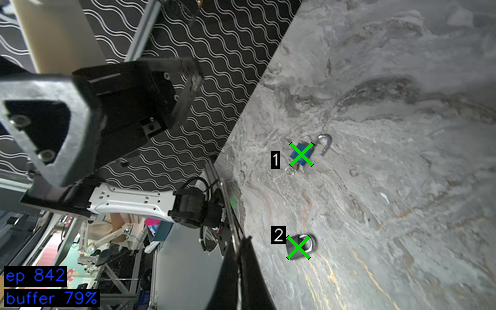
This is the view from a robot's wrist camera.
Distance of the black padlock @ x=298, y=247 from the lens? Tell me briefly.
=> From where the picture was taken, the black padlock @ x=298, y=247 is about 28.7 centimetres away.
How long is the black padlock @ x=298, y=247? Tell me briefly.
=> Physically, the black padlock @ x=298, y=247 is about 5.3 centimetres in length.
